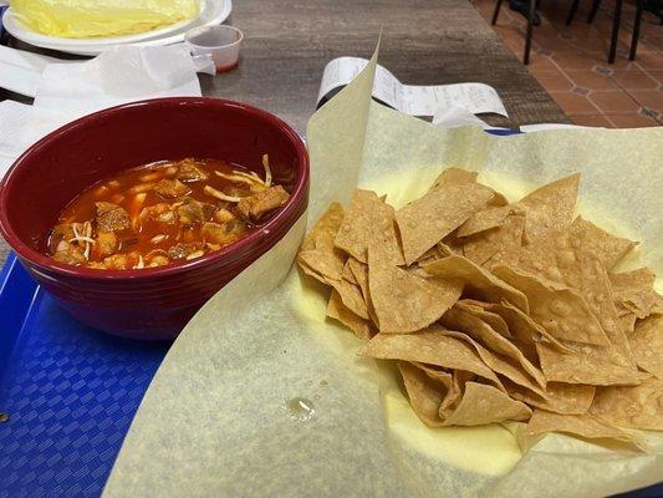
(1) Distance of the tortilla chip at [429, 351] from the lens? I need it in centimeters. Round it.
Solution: That's 53 centimeters.
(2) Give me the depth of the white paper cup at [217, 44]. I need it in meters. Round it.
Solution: Somewhere near 0.81 meters.
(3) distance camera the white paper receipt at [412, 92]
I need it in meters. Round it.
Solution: Looks like 0.77 meters.
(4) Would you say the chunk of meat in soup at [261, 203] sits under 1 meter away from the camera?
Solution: yep
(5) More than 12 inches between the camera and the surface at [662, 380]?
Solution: yep
